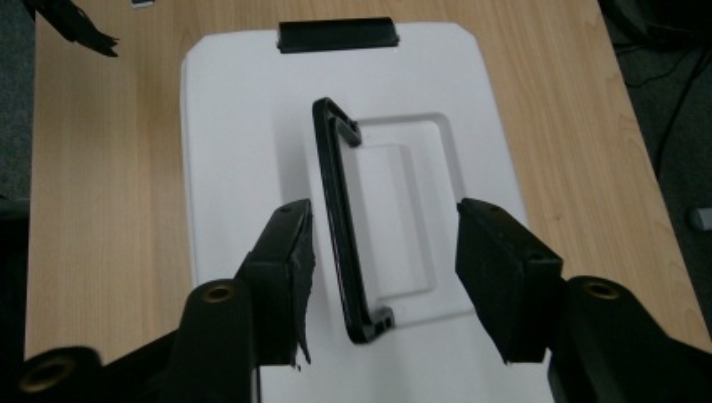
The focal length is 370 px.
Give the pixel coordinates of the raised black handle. x=340, y=219
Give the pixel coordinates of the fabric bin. not in the image
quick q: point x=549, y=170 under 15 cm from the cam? no
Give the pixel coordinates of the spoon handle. not in this picture
